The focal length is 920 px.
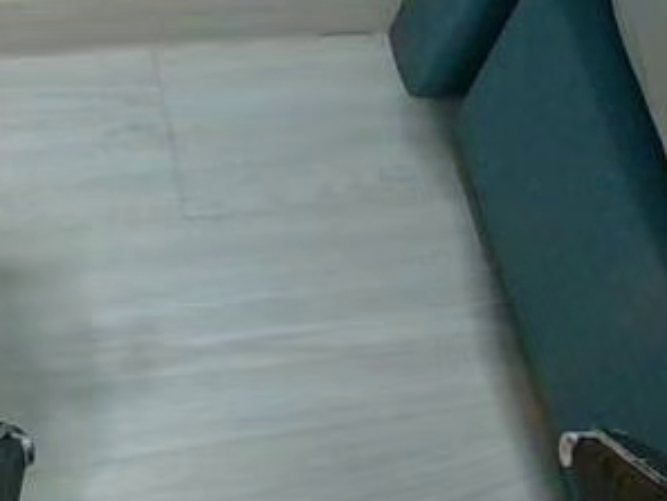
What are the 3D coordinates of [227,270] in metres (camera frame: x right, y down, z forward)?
(-0.084, 0.015, 0.714)

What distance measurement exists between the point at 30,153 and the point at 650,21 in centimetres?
46.2

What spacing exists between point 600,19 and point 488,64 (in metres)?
0.163

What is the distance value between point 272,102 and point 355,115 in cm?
7.3

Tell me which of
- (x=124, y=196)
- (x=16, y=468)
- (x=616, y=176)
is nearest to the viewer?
(x=16, y=468)

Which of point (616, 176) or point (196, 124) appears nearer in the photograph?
point (616, 176)

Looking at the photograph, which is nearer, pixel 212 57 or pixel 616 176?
pixel 616 176

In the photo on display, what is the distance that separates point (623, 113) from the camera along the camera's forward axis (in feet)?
1.838

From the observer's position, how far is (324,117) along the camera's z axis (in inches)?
31.59

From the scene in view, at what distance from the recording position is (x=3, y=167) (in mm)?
713

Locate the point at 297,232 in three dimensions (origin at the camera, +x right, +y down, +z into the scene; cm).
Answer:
(-3.1, -1.5, 74.6)

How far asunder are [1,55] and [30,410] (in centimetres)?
31.6

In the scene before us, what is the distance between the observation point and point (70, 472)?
60.7cm

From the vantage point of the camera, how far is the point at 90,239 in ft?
2.294

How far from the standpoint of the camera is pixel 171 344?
0.673 metres

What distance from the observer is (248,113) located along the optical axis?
78.8 centimetres

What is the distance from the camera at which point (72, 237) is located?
69.7 centimetres

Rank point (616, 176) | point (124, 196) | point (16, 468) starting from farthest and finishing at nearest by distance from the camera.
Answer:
point (124, 196)
point (616, 176)
point (16, 468)

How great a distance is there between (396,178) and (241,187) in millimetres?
134

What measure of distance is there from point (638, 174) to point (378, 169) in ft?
0.924

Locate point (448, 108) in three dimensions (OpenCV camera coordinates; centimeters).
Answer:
(9.9, -12.4, 83.5)

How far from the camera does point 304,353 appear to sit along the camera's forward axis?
69.4 centimetres
